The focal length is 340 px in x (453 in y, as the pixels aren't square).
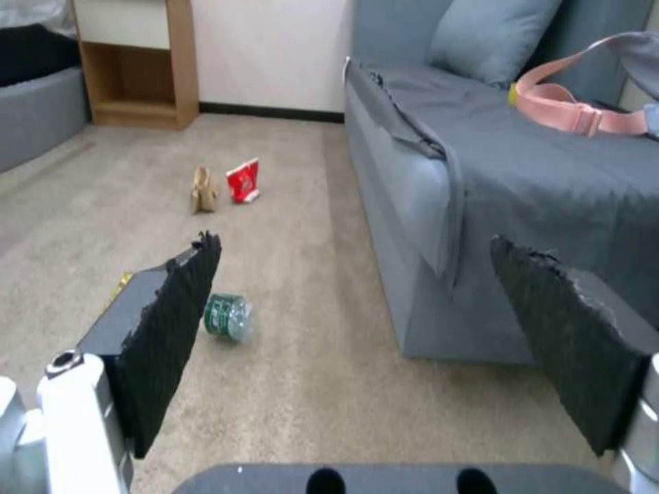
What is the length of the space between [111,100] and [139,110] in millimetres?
169

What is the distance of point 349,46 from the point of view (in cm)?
182.4

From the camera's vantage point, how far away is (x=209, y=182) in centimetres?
112.5

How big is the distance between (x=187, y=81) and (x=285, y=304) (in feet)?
4.441

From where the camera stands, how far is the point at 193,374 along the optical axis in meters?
0.593

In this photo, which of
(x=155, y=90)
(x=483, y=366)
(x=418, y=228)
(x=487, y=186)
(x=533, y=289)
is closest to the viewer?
(x=533, y=289)

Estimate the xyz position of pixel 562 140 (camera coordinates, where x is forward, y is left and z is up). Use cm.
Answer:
(66.3, -46.2, 16.1)

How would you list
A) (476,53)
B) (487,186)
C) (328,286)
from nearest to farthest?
(487,186) < (328,286) < (476,53)

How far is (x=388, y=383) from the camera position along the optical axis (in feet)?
2.046

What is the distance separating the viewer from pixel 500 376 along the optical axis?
0.662 m

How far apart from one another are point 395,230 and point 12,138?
131.7cm

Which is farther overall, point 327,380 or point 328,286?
point 328,286

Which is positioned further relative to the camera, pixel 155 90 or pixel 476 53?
pixel 155 90

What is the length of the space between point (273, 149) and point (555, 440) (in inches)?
51.06

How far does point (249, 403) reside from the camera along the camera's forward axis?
22.15 inches

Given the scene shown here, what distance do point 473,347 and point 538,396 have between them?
138 mm

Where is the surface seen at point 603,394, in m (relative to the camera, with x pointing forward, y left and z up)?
(0.078, -0.064, -0.026)

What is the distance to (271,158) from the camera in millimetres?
1450

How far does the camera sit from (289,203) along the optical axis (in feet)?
3.737

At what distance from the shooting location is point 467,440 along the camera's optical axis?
553mm

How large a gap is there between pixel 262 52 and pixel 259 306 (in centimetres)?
141.8

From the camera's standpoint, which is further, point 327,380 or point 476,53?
point 476,53

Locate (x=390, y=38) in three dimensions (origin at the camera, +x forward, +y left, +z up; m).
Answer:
(1.683, -0.302, 0.797)
